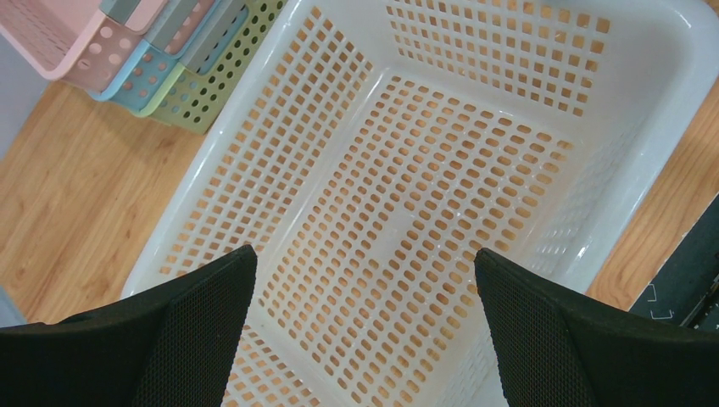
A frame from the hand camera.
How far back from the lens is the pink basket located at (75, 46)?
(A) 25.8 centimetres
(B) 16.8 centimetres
(A) 25.8 centimetres
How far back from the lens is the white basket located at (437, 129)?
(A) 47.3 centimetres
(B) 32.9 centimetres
(B) 32.9 centimetres
